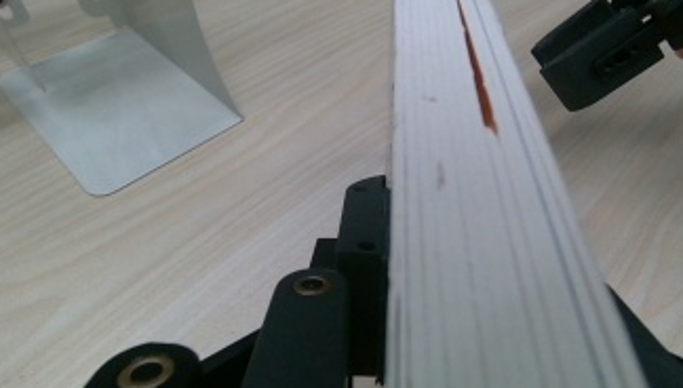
deeper of the point at column 194, row 336 and the point at column 637, row 199 - the point at column 637, row 199
depth reading for the point at column 350, row 157 - 23.9 centimeters
direct distance the point at column 367, row 306–the point at column 266, row 243 - 12.2 centimeters
the point at column 367, row 306 z-depth - 8.9 centimeters
straight-line distance the point at column 637, row 199 to the point at column 194, row 336 - 21.2 centimeters
straight-line distance the point at column 119, row 287 to the point at column 350, row 157 - 12.0 centimeters
the point at column 26, row 382 depth estimate - 17.1 centimeters
the point at column 119, row 287 observed depth - 19.4 centimeters
